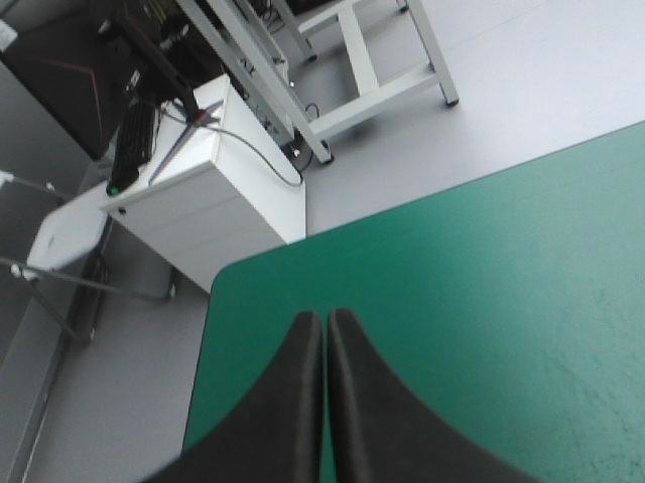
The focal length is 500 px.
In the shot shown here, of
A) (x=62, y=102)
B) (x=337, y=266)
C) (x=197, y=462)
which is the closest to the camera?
(x=197, y=462)

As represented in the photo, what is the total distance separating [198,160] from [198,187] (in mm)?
77

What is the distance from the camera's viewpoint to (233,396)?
537 millimetres

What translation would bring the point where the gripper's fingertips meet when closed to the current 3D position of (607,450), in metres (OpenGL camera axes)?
(0.206, -0.137, -0.242)

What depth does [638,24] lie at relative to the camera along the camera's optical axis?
1484mm

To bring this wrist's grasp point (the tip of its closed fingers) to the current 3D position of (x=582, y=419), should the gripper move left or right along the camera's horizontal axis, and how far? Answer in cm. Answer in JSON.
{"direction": "right", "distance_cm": 19.7}

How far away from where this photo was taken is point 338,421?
0.285ft

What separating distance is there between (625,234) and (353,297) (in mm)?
267

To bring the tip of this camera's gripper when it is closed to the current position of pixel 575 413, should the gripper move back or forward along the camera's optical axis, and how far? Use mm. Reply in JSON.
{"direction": "forward", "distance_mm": 265}

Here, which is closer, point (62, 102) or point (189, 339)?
point (62, 102)

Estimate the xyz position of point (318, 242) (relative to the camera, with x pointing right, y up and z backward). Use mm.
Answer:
(1, -32, -631)

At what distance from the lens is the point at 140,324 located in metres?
1.882

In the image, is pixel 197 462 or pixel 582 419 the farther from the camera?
pixel 582 419

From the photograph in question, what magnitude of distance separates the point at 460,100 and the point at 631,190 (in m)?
1.239

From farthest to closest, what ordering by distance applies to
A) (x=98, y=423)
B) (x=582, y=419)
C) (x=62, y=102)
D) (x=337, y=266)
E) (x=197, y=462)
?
(x=98, y=423) → (x=62, y=102) → (x=337, y=266) → (x=582, y=419) → (x=197, y=462)

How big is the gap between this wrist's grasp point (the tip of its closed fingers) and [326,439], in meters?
0.359

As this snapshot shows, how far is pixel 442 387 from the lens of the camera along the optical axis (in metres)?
0.442

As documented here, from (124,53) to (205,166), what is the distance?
415 mm

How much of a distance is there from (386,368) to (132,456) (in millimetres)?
1671

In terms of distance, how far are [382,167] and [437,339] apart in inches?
46.57

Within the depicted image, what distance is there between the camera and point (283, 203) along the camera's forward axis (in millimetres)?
1554

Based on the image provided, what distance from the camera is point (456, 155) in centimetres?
149.6

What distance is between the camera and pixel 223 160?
1.289 m

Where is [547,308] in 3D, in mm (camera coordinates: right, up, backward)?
(203, -81, -444)

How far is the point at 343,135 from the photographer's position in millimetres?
1833

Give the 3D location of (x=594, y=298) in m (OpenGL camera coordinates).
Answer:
(0.236, -0.070, -0.432)
